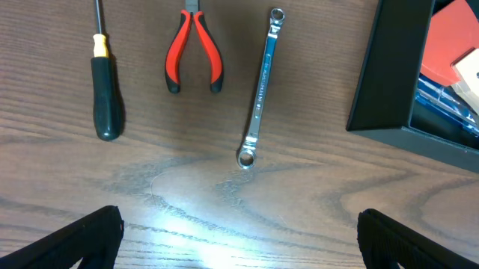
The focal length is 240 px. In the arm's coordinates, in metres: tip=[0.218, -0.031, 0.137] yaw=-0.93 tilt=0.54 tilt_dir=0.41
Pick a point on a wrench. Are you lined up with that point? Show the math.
Wrench: at (247, 152)
Where the gripper would land: (219, 179)
Offset right in the picture ≈ 0.027 m
Offset up in the picture ≈ 0.026 m
Picture right, in the arm's axes = (cos(yaw), sin(yaw)) = (cos(-0.93), sin(-0.93)) = (0.598, -0.802)
Picture up, in the arm's axes = (-sin(yaw), cos(yaw)) = (0.802, 0.598)
Move = offset right × picture right + offset up × picture up = 0.027 × (0.598, -0.802) + 0.026 × (0.802, 0.598) = (0.037, -0.006) m
Goal = tip + move = (0.218, -0.031) + (0.037, -0.006) = (0.255, -0.037) m
Distance to move = √(0.037² + (-0.006)²) = 0.037 m
Lined up (within 0.02 m)? 0.037 ≥ 0.02, so no
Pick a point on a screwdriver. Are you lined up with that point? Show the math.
Screwdriver: at (107, 104)
Where the gripper would land: (219, 179)
Offset right in the picture ≈ -0.101 m
Offset up in the picture ≈ 0.068 m
Picture right, in the arm's axes = (cos(yaw), sin(yaw)) = (cos(-0.93), sin(-0.93)) = (0.598, -0.802)
Picture up, in the arm's axes = (-sin(yaw), cos(yaw)) = (0.802, 0.598)
Move = offset right × picture right + offset up × picture up = -0.101 × (0.598, -0.802) + 0.068 × (0.802, 0.598) = (-0.006, 0.122) m
Goal = tip + move = (0.218, -0.031) + (-0.006, 0.122) = (0.212, 0.091) m
Distance to move = √((-0.006)² + 0.122²) = 0.122 m
Lined up (within 0.02 m)? 0.122 ≥ 0.02, so no
